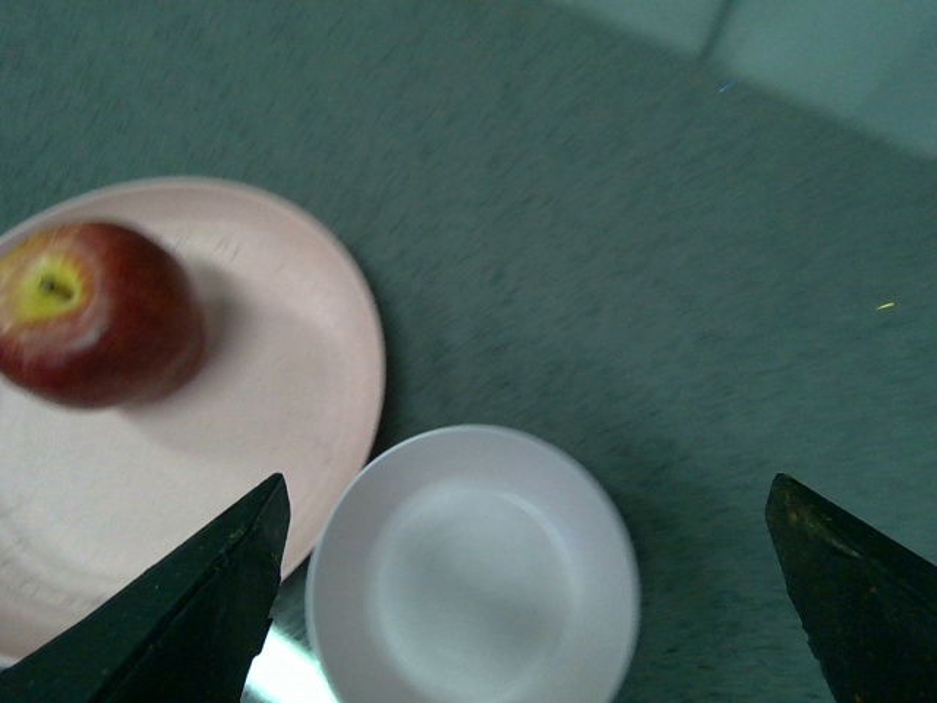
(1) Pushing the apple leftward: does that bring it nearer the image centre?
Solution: no
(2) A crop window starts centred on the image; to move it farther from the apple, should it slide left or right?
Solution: right
